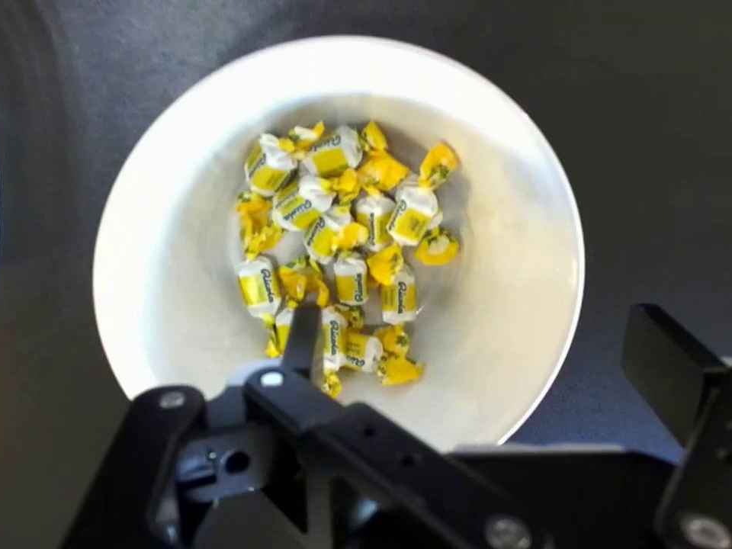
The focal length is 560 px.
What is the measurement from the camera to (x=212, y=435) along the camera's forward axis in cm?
11.0

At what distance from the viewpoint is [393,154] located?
23.4 centimetres

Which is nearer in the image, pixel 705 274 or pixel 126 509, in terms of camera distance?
pixel 126 509

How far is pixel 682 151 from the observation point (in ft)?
0.851

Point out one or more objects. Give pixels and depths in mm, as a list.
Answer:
- bowl (506, 243): 215 mm
- candies (351, 278): 236 mm

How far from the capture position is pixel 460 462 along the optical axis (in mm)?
90

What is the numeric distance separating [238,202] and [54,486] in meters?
0.183

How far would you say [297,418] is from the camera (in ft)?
0.329

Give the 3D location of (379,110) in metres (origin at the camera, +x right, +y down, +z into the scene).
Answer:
(0.005, -0.063, 0.214)

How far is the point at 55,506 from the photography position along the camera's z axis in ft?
0.963

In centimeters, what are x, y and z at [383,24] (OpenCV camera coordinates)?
(0.7, -10.4, 23.3)

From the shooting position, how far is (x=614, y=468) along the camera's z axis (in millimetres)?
91

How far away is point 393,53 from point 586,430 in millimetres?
233

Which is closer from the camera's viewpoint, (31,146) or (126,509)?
(126,509)

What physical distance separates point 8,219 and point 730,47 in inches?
12.85

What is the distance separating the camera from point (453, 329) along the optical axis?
23.9cm

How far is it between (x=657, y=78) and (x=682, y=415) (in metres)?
0.178

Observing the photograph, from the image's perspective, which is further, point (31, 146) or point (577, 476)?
point (31, 146)
